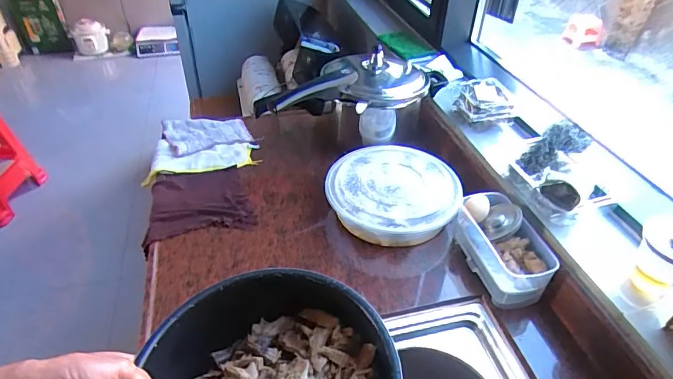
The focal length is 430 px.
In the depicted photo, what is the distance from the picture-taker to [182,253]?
70.6cm

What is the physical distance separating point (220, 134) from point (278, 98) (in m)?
0.23

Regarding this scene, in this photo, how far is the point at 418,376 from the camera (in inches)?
26.38

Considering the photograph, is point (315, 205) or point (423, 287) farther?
point (315, 205)

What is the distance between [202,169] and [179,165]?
0.05 meters

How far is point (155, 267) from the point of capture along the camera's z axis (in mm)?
686

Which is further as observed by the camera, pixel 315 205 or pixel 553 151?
pixel 315 205

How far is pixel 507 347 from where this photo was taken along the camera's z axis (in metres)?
0.60

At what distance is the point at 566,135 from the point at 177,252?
653mm

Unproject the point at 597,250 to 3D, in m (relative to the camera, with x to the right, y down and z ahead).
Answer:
(0.394, 0.092, 0.653)

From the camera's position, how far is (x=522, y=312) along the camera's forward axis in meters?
0.66

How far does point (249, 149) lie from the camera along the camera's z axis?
91.9cm

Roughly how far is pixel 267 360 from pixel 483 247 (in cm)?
38.3

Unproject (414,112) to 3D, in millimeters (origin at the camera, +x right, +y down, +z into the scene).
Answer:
(166, -163, 916)

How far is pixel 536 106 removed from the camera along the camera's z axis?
1077 mm

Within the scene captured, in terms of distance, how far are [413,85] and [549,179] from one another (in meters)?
0.33

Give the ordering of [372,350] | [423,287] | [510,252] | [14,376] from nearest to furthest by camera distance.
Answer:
[14,376], [372,350], [510,252], [423,287]

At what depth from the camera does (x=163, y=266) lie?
2.246ft

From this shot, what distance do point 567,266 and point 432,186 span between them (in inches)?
9.87

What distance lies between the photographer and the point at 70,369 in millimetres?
338

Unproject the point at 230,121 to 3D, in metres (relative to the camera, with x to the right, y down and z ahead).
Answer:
(-0.240, -0.153, 0.975)

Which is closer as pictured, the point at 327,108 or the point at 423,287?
the point at 423,287

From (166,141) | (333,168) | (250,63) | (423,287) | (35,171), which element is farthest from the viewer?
(35,171)
